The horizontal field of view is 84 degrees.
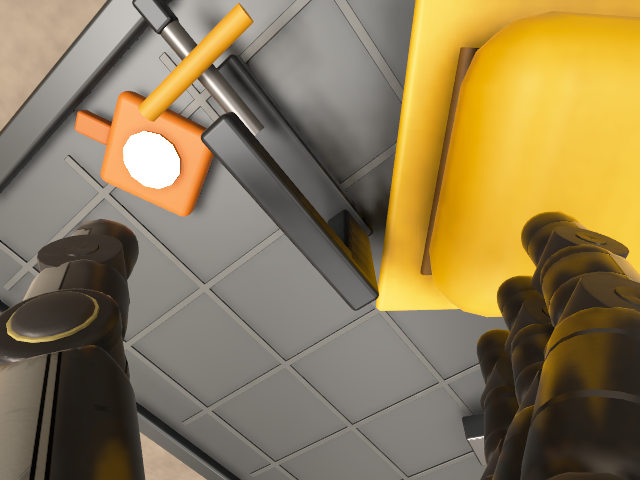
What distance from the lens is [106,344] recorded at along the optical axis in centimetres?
9.2

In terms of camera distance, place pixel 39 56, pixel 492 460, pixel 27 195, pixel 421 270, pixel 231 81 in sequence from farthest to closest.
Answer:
1. pixel 39 56
2. pixel 27 195
3. pixel 421 270
4. pixel 231 81
5. pixel 492 460

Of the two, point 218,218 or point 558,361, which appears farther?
point 218,218

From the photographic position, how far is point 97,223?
0.484 feet

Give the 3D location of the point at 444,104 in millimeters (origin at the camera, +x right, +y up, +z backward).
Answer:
(94, 102, -269)

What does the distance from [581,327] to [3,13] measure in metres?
1.480

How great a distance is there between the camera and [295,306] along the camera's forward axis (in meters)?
0.414

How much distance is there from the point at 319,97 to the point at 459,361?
347mm

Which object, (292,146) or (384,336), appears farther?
(384,336)

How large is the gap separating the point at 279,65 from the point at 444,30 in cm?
13.5

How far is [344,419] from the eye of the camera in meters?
0.487

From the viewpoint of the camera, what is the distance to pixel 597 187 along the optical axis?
0.735ft

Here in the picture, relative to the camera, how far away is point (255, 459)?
0.537m

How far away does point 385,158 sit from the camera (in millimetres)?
333

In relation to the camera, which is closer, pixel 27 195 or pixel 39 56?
pixel 27 195

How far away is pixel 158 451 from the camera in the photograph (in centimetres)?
181.0

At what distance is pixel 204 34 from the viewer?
0.299m

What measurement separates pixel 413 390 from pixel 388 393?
1.28 inches

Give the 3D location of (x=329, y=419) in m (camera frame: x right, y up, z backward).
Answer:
(0.013, -0.248, -0.492)

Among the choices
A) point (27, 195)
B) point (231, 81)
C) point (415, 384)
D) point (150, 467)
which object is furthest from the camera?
point (150, 467)

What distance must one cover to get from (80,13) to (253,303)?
3.575 feet

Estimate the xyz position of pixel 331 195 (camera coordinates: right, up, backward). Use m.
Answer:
(0.011, 0.041, -0.331)

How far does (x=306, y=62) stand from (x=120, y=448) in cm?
30.5
